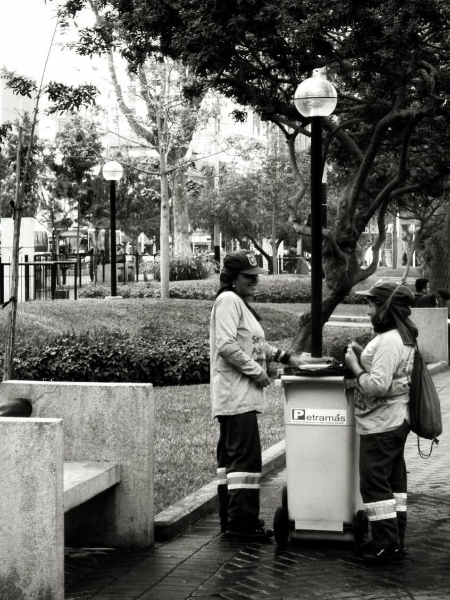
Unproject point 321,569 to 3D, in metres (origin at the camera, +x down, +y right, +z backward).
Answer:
(1.54, 0.55, -5.31)

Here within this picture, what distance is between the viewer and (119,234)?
214 ft

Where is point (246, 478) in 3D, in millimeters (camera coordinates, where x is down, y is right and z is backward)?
(1144, 138, -5922)

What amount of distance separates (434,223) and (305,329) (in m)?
24.1

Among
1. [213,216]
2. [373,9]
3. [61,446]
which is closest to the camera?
[61,446]

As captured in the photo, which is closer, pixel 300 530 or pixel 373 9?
pixel 300 530

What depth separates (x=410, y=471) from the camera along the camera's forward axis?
8.17m

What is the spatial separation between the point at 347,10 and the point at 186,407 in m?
5.54

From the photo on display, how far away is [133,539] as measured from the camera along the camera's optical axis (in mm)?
5707

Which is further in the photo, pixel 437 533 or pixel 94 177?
pixel 94 177

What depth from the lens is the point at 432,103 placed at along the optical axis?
13.1 m

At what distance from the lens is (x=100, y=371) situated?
12625 mm

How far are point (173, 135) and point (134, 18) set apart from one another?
10.5 metres

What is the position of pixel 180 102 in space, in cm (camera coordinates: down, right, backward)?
(-513, -117, -2406)

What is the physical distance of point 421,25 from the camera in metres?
12.6

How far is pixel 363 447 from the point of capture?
5.53 metres

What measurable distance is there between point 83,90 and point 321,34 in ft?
12.5

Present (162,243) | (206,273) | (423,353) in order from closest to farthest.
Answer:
(423,353) → (162,243) → (206,273)

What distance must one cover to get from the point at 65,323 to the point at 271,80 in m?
4.91

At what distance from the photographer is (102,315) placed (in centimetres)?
1578

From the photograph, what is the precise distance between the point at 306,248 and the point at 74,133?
116 ft

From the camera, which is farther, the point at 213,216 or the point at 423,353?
the point at 213,216

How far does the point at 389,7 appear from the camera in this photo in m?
12.3
